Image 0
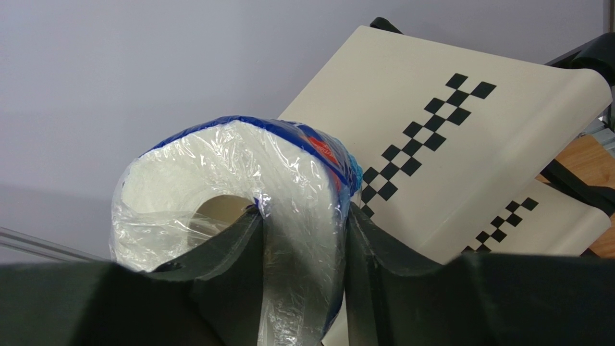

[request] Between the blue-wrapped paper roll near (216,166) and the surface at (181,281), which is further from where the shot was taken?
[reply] The blue-wrapped paper roll near (216,166).
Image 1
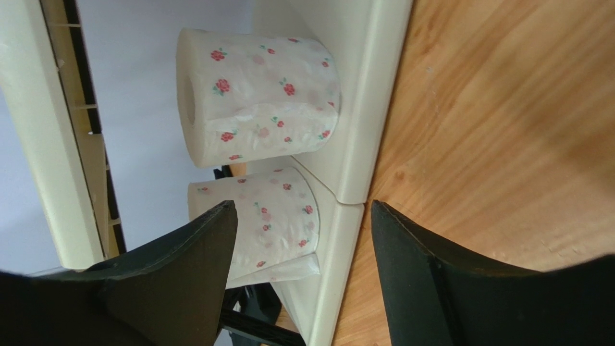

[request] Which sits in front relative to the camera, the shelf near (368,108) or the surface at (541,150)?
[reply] The surface at (541,150).
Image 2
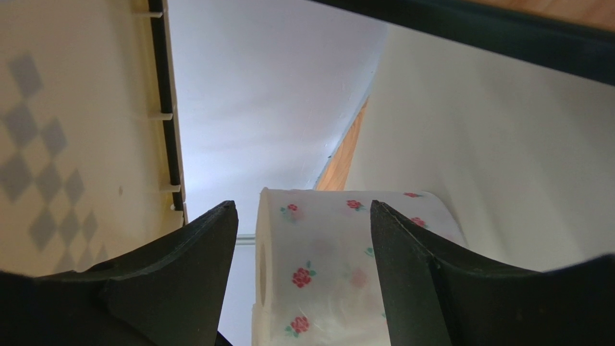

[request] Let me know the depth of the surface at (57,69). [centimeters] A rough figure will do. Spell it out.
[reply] Twelve centimetres.
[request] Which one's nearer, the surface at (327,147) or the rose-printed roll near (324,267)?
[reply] The rose-printed roll near (324,267).
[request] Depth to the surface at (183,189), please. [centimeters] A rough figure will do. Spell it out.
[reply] Thirty-three centimetres.
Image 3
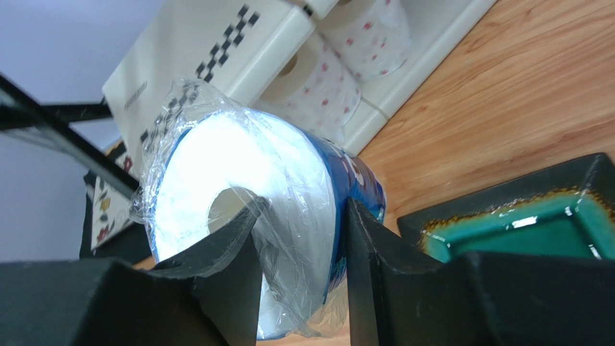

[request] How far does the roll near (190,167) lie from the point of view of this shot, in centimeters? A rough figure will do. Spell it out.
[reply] Sixteen centimetres.
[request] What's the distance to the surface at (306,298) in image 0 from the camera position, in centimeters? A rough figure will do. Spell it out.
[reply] Twelve centimetres.
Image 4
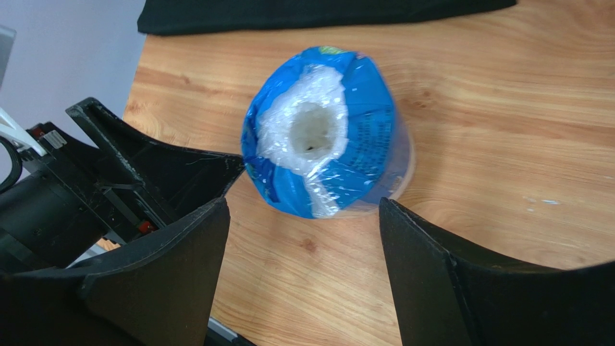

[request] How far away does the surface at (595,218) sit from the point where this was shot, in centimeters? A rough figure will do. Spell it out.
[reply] Twenty-one centimetres.
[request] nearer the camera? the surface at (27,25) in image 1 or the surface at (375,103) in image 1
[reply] The surface at (27,25) in image 1.
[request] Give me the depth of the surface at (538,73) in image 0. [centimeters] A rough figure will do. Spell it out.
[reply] Twenty centimetres.
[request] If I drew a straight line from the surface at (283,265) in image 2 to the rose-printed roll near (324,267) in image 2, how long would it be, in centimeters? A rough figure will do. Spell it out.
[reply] Two centimetres.
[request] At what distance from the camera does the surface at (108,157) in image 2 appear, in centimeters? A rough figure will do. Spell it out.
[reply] Seventeen centimetres.
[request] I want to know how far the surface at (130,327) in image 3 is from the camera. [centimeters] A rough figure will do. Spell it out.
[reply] Four centimetres.
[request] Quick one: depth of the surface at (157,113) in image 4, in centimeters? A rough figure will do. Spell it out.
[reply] Forty-three centimetres.
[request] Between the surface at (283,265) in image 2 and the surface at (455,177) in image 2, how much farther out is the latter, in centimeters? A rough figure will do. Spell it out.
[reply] Four centimetres.
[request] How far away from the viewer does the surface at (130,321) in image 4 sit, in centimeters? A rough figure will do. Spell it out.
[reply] Seven centimetres.
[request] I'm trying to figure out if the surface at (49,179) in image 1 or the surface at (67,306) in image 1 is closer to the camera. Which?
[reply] The surface at (67,306) in image 1.
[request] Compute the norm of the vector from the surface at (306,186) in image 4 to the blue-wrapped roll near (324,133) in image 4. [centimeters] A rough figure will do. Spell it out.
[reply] Three centimetres.
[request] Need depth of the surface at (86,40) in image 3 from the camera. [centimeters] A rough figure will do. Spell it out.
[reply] Sixty-two centimetres.
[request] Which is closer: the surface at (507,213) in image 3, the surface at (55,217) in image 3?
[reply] The surface at (507,213) in image 3.
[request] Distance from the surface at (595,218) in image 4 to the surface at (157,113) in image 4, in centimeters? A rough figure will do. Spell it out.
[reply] Forty-seven centimetres.
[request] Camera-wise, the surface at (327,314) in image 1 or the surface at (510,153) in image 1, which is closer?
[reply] The surface at (510,153) in image 1.
